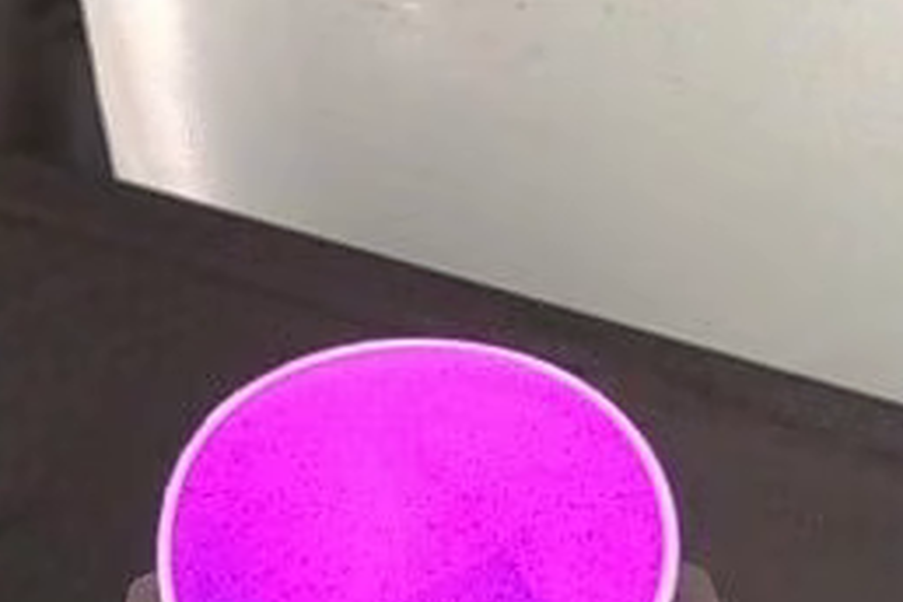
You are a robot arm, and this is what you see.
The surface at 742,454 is 0.000 m above the table.
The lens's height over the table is 0.298 m.
